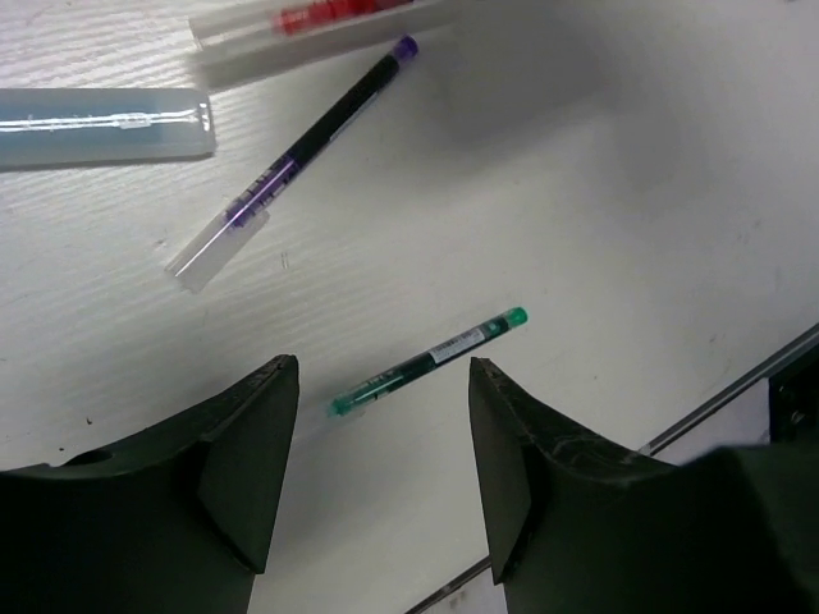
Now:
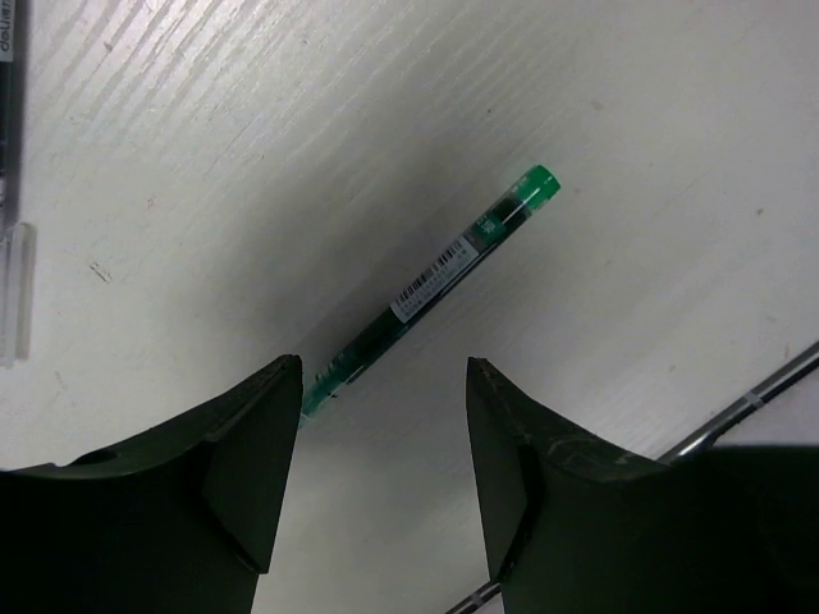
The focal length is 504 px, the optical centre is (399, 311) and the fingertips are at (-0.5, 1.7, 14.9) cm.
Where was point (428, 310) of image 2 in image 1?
[451, 360]
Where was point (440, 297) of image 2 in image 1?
[460, 354]
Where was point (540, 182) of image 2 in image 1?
[519, 314]
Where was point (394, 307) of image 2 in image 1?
[432, 353]
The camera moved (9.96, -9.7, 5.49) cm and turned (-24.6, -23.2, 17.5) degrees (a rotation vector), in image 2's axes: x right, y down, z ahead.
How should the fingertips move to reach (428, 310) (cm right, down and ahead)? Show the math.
Same point in image 1: (451, 360)
Lens distortion: small
With the camera's turn undone = (451, 360) rotated by (24.6, 23.2, -17.5) degrees = (669, 69)
Disparity in x = 669 − 428 = 241 px
Pixels from centre = 669 − 399 = 270 px
Depth = (focal length × move right − pixels from centre × move ahead) / disparity = (504 × 9.96 − 270 × 5.49) / 241 = (5019.84 − 1482.3) / 241 = 3537.54 / 241 = 14.7 cm
Right of the camera = (x − centre x) × depth / focal length = (428 − 399) × 14.7 / 504 = 0.8 cm
Down from the camera = (y − centre y) × depth / focal length = (310 − 311) × 14.7 / 504 = 0.0 cm
From the fingertips = (right, down, depth) − fingertips = (0.8, 0.0, 14.7) − (-0.5, 1.7, 14.9) = (1.3, -1.7, -0.2) cm
Is that point where the fingertips would close? maybe
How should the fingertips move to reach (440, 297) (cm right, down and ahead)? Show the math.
Same point in image 1: (460, 354)
Lens distortion: small
With the camera's turn undone = (460, 354) rotated by (24.6, 23.2, -17.5) degrees = (680, 56)
Disparity in y = 56 − 297 = -241 px
Pixels from centre = 56 − 311 = -255 px
Depth = (focal length × move down − pixels from centre × move ahead) / disparity = (504 × (-9.7) − (-255) × 5.49) / (-241) = (-4888.8 − (-1399.95)) / (-241) = -3488.85 / (-241) = 14.5 cm
Right of the camera = (x − centre x) × depth / focal length = (440 − 399) × 14.5 / 504 = 1.2 cm
Down from the camera = (y − centre y) × depth / focal length = (297 − 311) × 14.5 / 504 = -0.4 cm
From the fingertips = (right, down, depth) − fingertips = (1.2, -0.4, 14.5) − (-0.5, 1.7, 14.9) = (1.7, -2.1, -0.4) cm
Is that point where the fingertips would close? maybe
